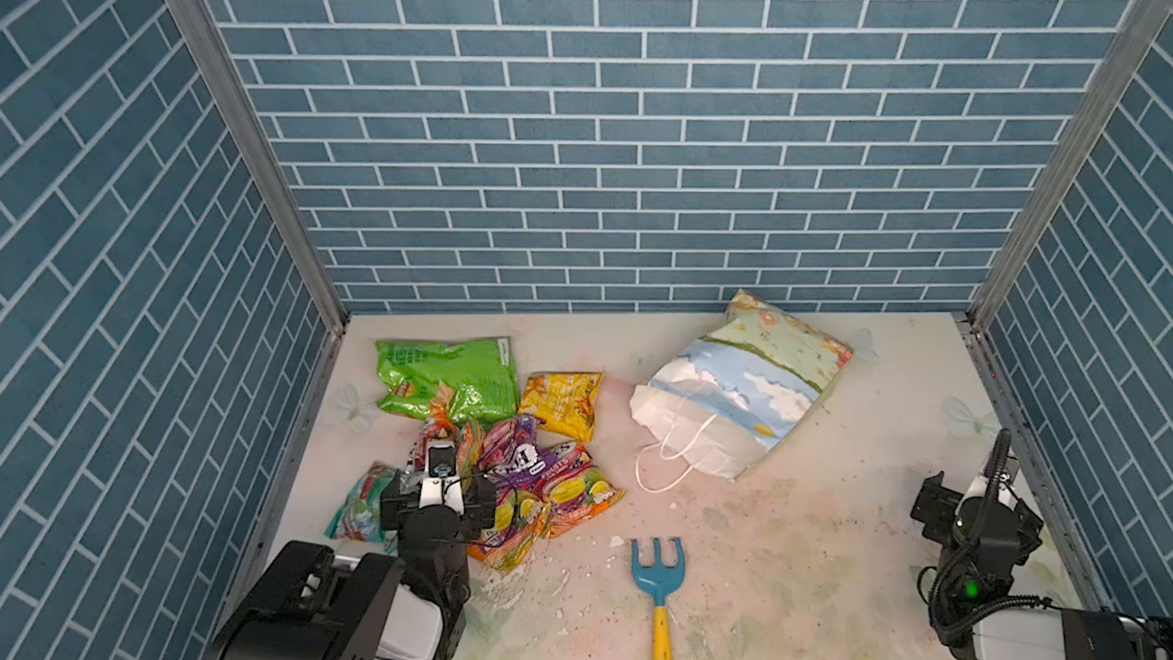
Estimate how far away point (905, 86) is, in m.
0.955
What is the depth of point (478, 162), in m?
1.047
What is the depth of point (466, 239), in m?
1.156
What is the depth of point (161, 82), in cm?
82.6
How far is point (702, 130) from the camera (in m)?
1.000
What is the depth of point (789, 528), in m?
0.975
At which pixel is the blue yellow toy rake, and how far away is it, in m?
(660, 580), 0.896 m
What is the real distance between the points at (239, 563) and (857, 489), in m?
0.920
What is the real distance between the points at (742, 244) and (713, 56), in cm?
33.3
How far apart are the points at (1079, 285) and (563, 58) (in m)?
0.822
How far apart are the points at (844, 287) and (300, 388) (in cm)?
98.6
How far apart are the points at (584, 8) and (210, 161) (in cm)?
54.9
